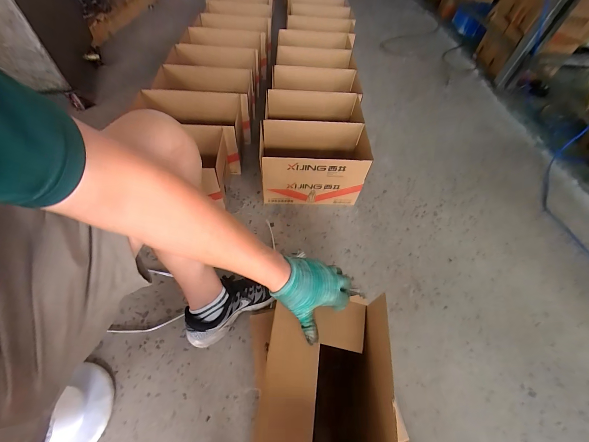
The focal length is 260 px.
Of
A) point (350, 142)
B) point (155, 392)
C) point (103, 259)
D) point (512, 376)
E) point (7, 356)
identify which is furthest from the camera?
point (350, 142)

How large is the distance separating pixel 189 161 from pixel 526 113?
70.36 inches

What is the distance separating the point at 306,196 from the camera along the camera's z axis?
2.994 feet

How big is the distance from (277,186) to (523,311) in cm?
84.1

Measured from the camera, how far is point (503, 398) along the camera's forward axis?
0.650 m

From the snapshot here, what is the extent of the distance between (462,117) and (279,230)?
1208mm

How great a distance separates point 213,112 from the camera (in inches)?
39.35

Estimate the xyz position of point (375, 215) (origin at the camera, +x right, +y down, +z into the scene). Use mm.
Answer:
(298, -22, 963)

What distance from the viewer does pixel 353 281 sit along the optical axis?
802 millimetres

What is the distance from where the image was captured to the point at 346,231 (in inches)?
35.70

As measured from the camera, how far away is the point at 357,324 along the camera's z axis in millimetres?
493

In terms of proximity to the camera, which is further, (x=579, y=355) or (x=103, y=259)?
(x=579, y=355)

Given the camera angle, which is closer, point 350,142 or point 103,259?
point 103,259

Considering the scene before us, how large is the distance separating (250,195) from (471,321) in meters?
0.783

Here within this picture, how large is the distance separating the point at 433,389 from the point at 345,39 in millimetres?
1475

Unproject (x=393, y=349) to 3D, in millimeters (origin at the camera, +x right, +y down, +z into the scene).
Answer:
(271, 349, 719)

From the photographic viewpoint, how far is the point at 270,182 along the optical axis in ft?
2.771

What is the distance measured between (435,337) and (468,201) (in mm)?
572

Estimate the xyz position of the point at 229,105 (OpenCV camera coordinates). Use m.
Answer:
(-0.239, -0.425, 0.969)

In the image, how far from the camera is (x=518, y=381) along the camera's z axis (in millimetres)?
673

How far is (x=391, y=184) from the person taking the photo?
1.040 metres

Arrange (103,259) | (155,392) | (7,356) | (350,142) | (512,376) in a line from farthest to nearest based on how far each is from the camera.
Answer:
(350,142)
(512,376)
(155,392)
(103,259)
(7,356)
